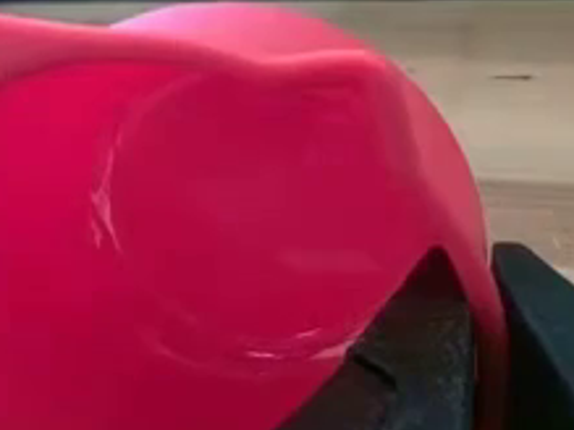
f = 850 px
straight-line distance the surface at (x=491, y=381) to the surface at (x=504, y=276) ... 0.01 m
the surface at (x=420, y=318) distance from viewpoint ... 0.08 m
farther object (the surface at (x=116, y=305) | the surface at (x=491, y=381)) ... The surface at (x=116, y=305)
the surface at (x=116, y=305) to the surface at (x=420, y=318) straight line ... 0.05 m
the surface at (x=148, y=226) range from camera ... 0.12 m
